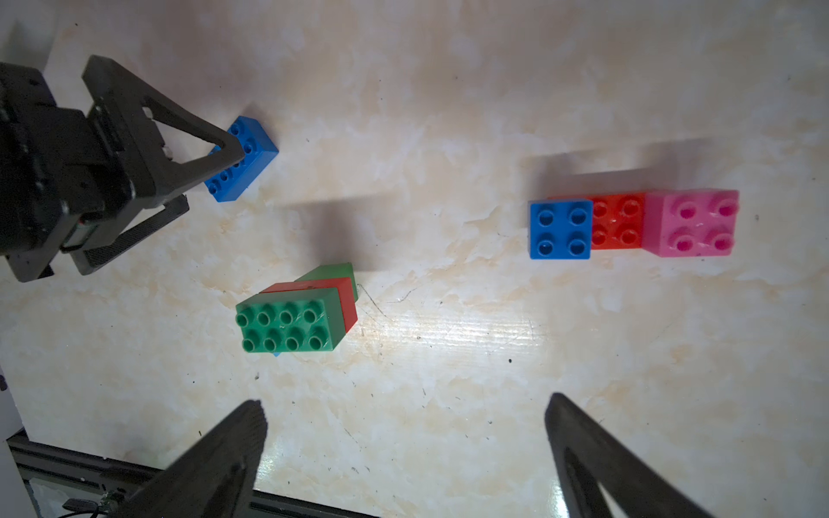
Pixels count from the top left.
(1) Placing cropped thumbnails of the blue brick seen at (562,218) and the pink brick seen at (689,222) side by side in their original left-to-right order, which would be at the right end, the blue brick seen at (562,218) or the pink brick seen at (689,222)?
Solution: The pink brick
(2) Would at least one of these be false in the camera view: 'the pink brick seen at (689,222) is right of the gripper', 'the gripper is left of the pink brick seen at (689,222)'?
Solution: No
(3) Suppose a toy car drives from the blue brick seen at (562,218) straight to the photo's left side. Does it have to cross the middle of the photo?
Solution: Yes
